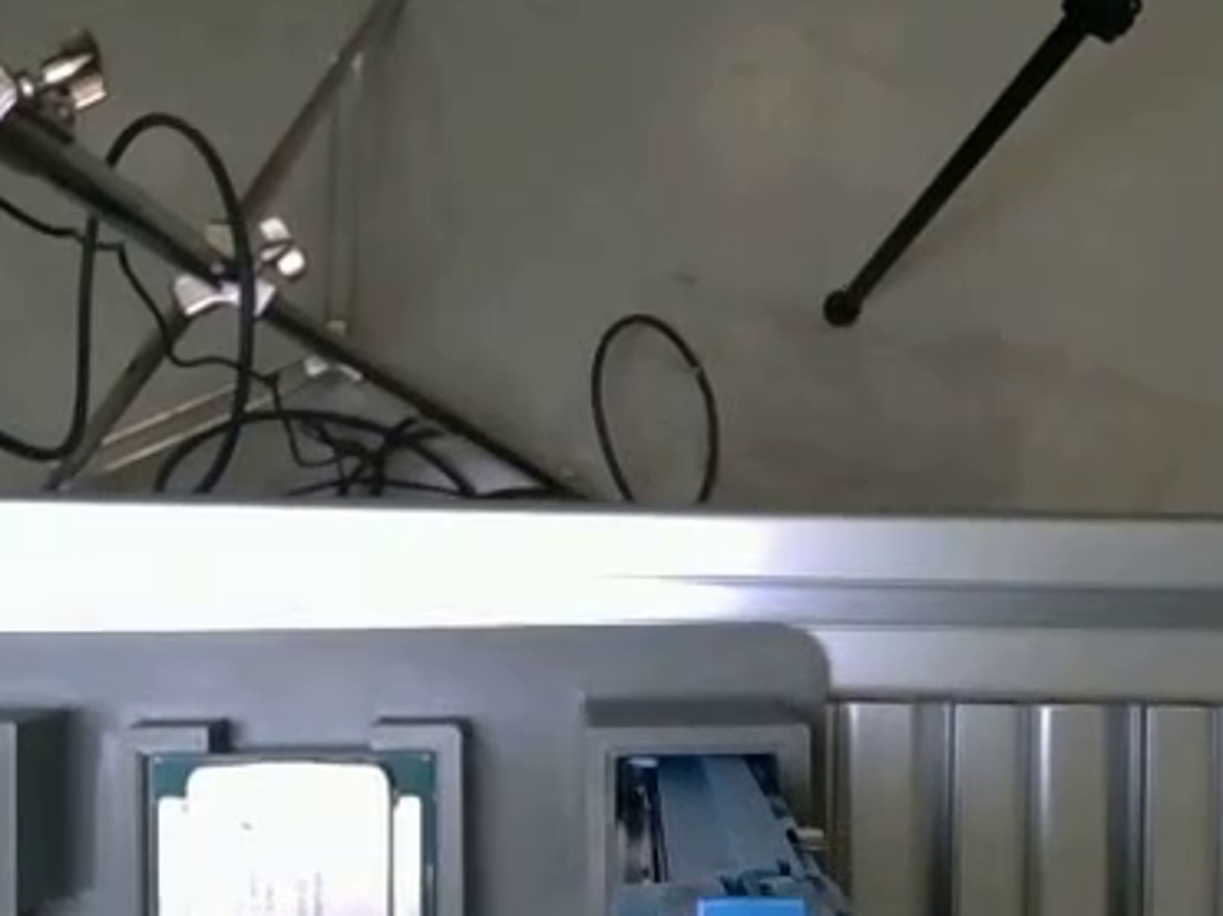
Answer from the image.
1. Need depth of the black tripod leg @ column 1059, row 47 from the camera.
roughly 719 millimeters
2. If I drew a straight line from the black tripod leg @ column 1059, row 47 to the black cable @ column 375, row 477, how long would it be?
roughly 604 millimeters
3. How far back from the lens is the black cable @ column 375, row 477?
roughly 1057 millimeters
